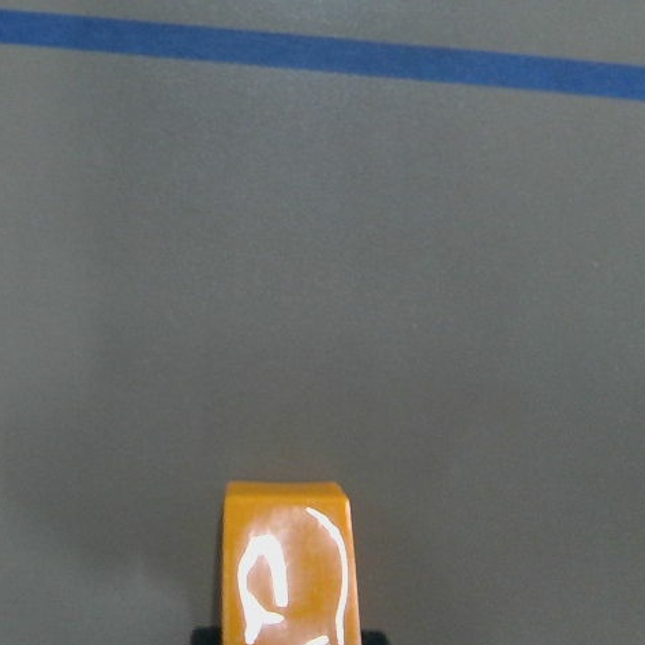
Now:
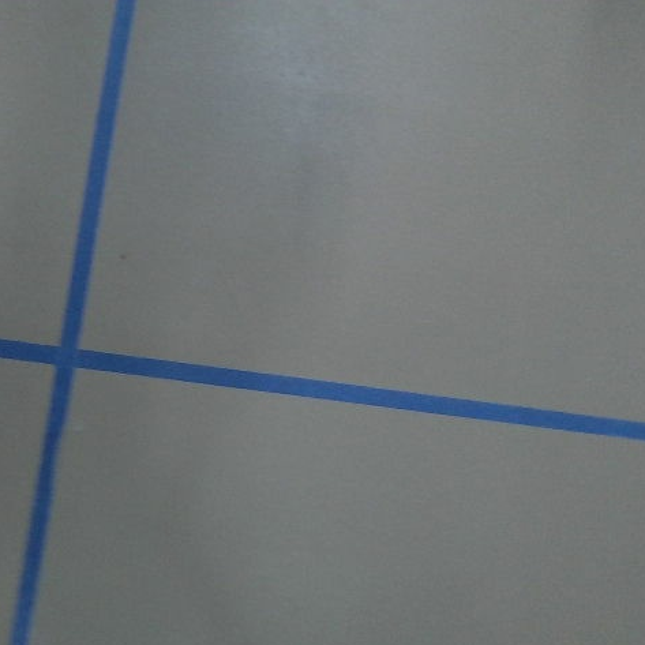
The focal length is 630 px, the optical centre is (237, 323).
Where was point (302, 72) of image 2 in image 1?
out of view
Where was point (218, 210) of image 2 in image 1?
out of view
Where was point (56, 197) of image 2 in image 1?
out of view
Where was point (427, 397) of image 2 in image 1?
[354, 48]
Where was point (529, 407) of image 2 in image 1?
[554, 61]
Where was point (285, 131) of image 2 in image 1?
out of view
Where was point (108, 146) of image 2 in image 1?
out of view
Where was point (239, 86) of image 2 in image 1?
out of view
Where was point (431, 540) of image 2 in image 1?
[372, 316]
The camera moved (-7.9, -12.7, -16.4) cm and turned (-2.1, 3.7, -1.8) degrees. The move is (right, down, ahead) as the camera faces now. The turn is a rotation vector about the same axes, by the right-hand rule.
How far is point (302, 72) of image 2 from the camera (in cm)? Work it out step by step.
Match in image 1: out of view, so can't triangulate
Estimated depth ≈ 34.5 cm
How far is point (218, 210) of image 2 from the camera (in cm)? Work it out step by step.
Match in image 1: out of view, so can't triangulate
Estimated depth ≈ 34.1 cm
